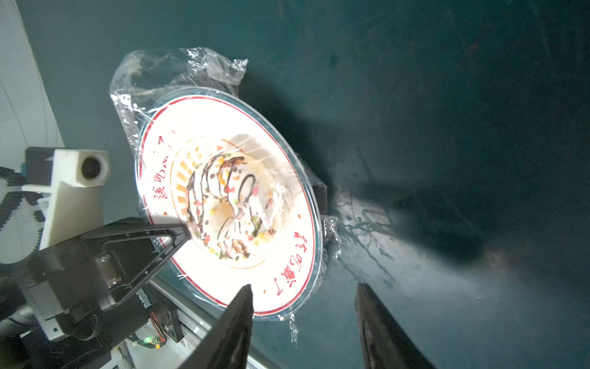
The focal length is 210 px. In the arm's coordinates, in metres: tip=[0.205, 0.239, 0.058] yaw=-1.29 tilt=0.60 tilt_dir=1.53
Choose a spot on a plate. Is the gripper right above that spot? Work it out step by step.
Plate: at (203, 131)
Spot straight below the gripper: (347, 246)
Gap right in the image ~ -0.097 m
Gap up in the image ~ 0.068 m
Image right, in the arm's axes = (cos(yaw), sin(yaw)) = (cos(-1.29), sin(-1.29)) = (0.277, -0.961)
Image up, in the arm's axes = (-sin(yaw), cos(yaw)) = (0.961, 0.277)
Move = gap right * image right + gap up * image up = -0.097 * (0.277, -0.961) + 0.068 * (0.961, 0.277) = (0.038, 0.112) m
Goal = tip + move = (0.205, 0.239) + (0.038, 0.112) = (0.243, 0.351) m
Distance to move = sqrt(0.038**2 + 0.112**2) = 0.118 m
Lined up (within 0.02 m)? 0.118 >= 0.02, so no
